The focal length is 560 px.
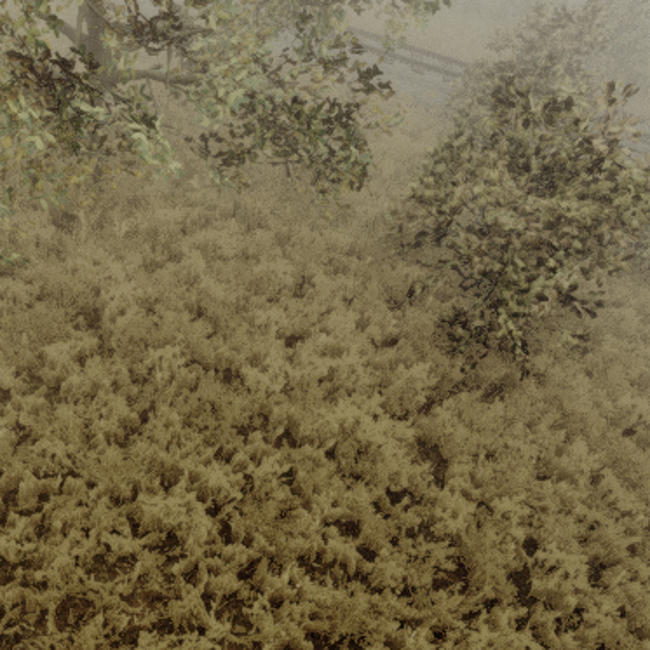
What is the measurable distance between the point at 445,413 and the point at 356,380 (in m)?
1.22

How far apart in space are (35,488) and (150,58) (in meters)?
12.1

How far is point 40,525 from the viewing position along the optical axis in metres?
5.13

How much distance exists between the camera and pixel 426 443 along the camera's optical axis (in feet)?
24.9

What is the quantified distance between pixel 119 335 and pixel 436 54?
16710 mm

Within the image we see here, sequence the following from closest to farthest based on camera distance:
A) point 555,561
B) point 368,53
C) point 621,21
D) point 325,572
1. point 325,572
2. point 555,561
3. point 368,53
4. point 621,21

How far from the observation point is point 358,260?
31.3 feet

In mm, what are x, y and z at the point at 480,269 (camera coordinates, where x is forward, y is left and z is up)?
(7773, -2002, 723)

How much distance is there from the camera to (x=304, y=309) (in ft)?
26.4

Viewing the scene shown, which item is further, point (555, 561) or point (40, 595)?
point (555, 561)

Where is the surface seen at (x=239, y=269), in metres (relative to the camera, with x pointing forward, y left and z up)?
(8.62, 1.36, 0.86)

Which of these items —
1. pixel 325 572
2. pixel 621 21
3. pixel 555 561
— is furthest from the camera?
pixel 621 21

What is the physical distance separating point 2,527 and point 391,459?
4.23m

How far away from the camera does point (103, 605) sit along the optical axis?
15.8 ft

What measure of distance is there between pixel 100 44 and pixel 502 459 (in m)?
7.98

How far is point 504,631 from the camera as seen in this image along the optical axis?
5588mm

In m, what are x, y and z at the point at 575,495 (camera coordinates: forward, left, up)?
(7.22, -3.01, -2.10)

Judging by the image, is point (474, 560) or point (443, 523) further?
point (443, 523)

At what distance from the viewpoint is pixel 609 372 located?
916 centimetres

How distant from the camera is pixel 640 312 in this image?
37.7ft

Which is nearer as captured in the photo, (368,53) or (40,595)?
(40,595)

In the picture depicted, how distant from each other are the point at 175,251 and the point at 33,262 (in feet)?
6.98

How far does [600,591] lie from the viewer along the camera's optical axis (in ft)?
20.9
